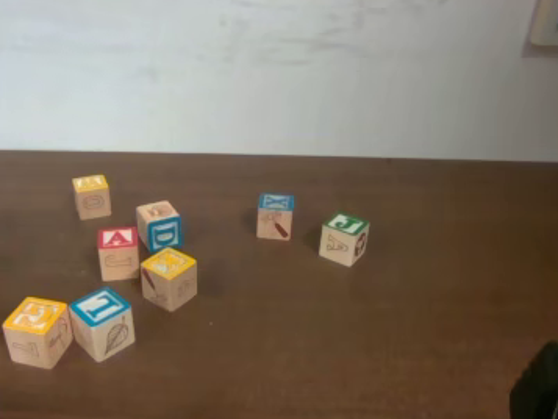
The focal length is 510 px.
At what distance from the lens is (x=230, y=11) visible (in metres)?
0.557

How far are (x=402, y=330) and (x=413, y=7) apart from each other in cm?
37.4

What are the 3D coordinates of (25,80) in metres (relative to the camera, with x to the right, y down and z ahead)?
(-0.298, -0.152, 0.569)

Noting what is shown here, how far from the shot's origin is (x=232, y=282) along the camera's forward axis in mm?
405

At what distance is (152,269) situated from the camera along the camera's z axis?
36.0 centimetres

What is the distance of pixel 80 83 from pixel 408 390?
48.0 cm

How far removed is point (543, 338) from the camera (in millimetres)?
377

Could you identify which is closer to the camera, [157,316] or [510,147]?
[157,316]

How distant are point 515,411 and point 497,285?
1.175 feet

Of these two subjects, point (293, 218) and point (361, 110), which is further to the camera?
point (361, 110)

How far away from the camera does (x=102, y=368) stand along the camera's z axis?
315 mm

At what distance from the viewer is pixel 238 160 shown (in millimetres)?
621

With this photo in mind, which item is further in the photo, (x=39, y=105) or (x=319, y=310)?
(x=39, y=105)

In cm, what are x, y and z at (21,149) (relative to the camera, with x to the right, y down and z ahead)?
(-32.5, -7.6, 60.9)

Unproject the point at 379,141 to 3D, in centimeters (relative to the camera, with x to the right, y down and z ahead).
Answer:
(12.3, -8.5, 65.1)

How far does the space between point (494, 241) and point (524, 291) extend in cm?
7.5

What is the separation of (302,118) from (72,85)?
277 mm

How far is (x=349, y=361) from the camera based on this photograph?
0.340 m

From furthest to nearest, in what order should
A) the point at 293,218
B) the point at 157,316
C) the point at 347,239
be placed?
1. the point at 293,218
2. the point at 347,239
3. the point at 157,316

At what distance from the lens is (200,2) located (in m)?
0.548

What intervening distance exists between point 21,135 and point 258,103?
0.975ft

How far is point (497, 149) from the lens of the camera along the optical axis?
0.674 meters

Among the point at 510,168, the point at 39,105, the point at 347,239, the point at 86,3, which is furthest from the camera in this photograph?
the point at 510,168
